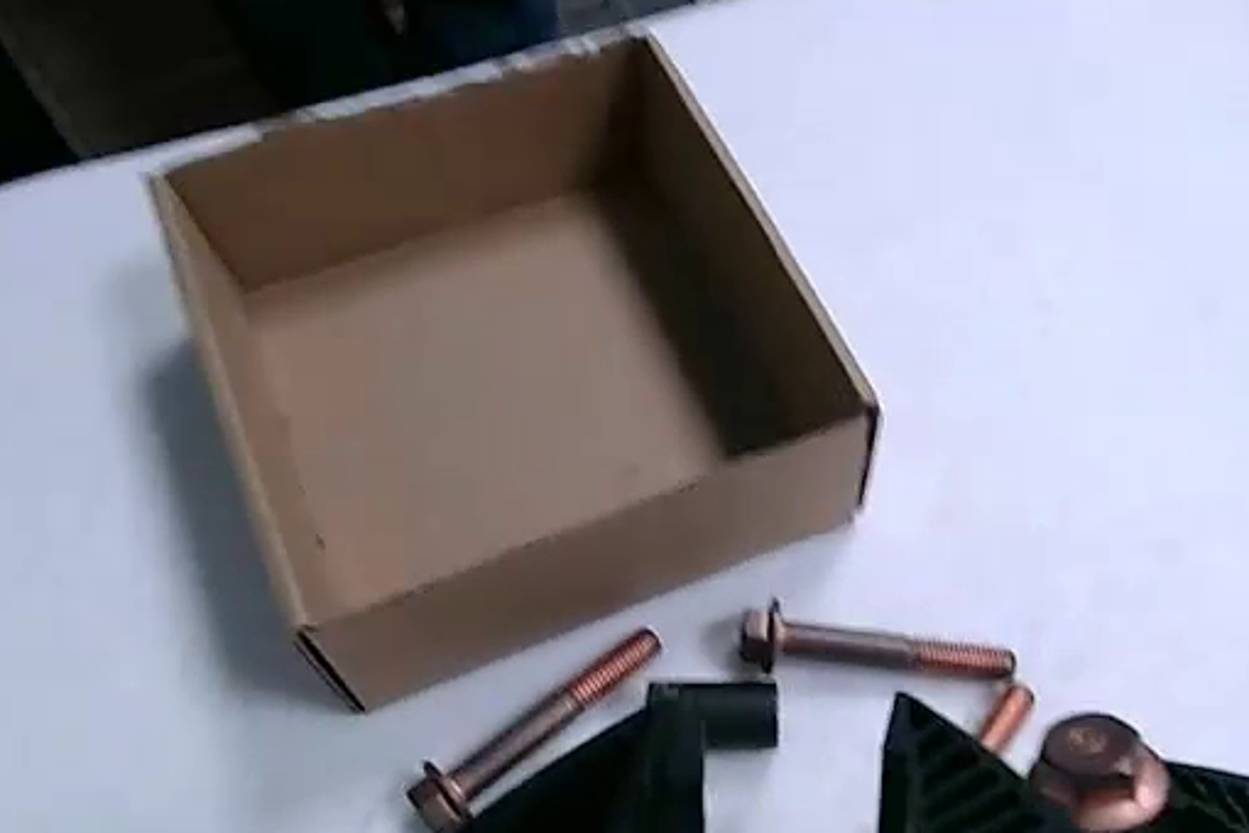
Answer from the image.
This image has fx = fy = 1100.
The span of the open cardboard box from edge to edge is 16.4 cm.
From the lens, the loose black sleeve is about 29.3 cm away.
